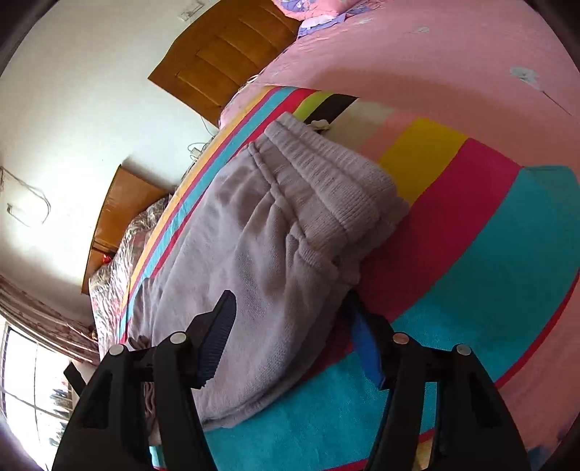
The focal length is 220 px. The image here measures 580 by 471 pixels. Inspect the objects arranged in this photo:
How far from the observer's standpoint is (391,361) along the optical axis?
0.067 meters

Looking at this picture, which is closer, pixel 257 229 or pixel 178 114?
pixel 257 229

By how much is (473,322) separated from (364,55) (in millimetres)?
598

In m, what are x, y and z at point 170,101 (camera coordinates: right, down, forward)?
(-0.806, -0.913, 1.105)

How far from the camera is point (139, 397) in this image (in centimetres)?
5.2

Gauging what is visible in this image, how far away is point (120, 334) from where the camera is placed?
496 mm

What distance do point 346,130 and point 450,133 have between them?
9.2cm

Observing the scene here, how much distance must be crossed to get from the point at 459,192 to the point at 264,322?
0.134m

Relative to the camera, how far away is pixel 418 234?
10.6cm

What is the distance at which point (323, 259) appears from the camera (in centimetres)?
11.1

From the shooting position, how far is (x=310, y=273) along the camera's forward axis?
11.1cm

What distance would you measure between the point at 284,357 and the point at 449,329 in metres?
0.084

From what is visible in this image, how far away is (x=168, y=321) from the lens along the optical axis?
0.219 m

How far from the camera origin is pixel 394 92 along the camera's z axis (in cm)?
26.6

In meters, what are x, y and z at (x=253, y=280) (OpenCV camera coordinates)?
(-0.024, 0.026, 0.139)

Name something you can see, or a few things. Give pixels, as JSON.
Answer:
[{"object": "striped blanket", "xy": [489, 254]}]

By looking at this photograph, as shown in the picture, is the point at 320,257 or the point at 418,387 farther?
the point at 320,257

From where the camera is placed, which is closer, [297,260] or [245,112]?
[297,260]
